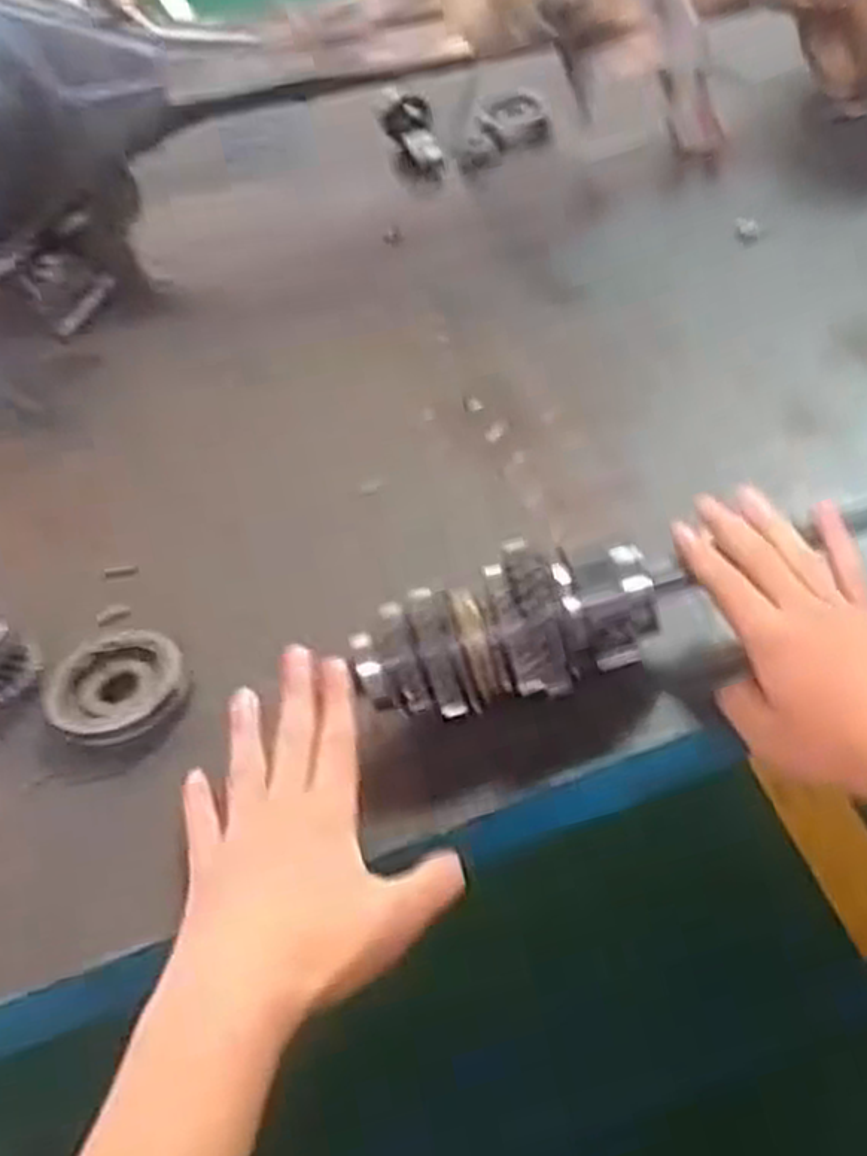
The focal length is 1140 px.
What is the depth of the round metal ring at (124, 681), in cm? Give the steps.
Endpoints: (43, 687), (190, 687)
Physical span ≈ 7.8 cm
Apparent span = 190 − 43 = 147 px
Depth = focal length × physical span ÷ apparent span = 1140 × 7.8 ÷ 147 = 60.5 cm
